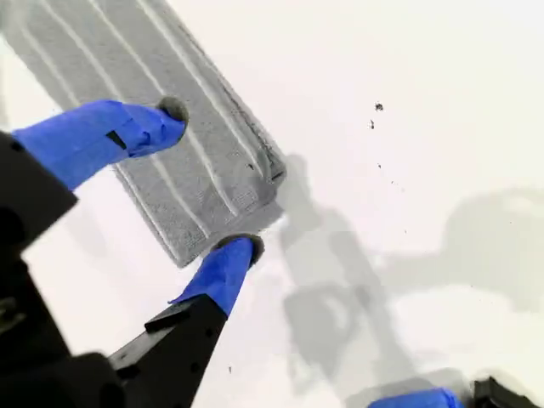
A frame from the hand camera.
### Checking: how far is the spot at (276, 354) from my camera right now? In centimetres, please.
21.4

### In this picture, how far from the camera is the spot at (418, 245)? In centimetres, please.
18.9

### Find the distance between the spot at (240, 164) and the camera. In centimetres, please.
20.0

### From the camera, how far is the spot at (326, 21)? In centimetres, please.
18.5

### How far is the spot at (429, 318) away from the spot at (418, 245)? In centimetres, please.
3.7

